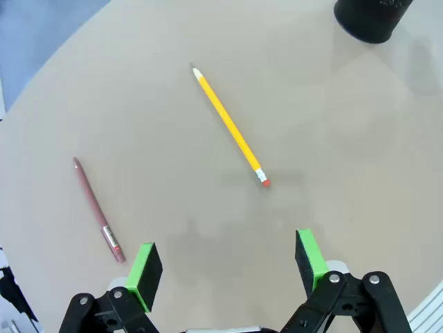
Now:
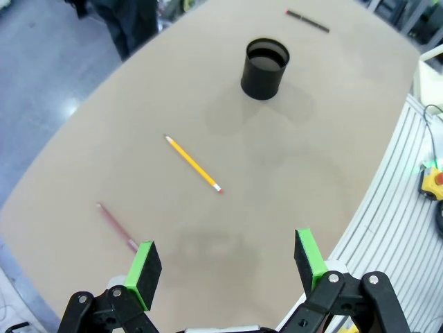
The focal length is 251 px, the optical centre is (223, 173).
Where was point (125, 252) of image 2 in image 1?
[99, 242]
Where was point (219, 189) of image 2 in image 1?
[263, 178]
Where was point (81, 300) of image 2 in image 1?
on the gripper
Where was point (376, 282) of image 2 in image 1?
on the gripper
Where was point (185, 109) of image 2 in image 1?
[235, 32]
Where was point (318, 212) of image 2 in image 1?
[413, 257]
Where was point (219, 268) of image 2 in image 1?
[230, 308]
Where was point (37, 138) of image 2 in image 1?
hidden
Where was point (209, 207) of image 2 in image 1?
[240, 207]
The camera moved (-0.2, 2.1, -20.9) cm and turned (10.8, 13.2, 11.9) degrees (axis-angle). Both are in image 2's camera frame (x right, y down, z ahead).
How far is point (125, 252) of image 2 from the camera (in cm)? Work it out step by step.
In image 1: (99, 242)
Lens distortion: too large to triangulate
Depth by eye ~ 41.8 cm
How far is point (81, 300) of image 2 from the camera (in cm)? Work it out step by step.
In image 1: it moves with the camera, so can't triangulate
Depth by eye ~ 8.6 cm
